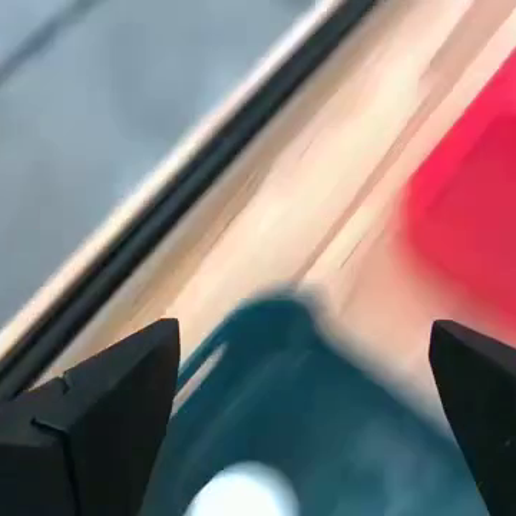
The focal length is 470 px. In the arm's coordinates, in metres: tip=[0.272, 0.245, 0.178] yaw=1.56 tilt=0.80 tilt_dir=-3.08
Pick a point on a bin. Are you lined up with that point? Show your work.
Bin: pixel (298, 416)
Going straight down, the gripper lands at: (312, 428)
Gap right in the picture ≈ -0.009 m
Gap up in the picture ≈ 0.008 m
Picture right, in the arm's axes = (cos(yaw), sin(yaw)) = (cos(1.56), sin(1.56)) = (0.011, 1.000)
Picture up, in the arm's axes = (-sin(yaw), cos(yaw)) = (-1.000, 0.011)
Move = gap right × picture right + gap up × picture up = -0.009 × (0.011, 1.000) + 0.008 × (-1.000, 0.011) = (-0.008, -0.009) m
New position = tip + move = (0.272, 0.245) + (-0.008, -0.009) = (0.264, 0.236) m
Distance to move = √((-0.008)² + (-0.009)²) = 0.012 m
Lined up (within 0.02 m)? 0.012 < 0.02, so yes
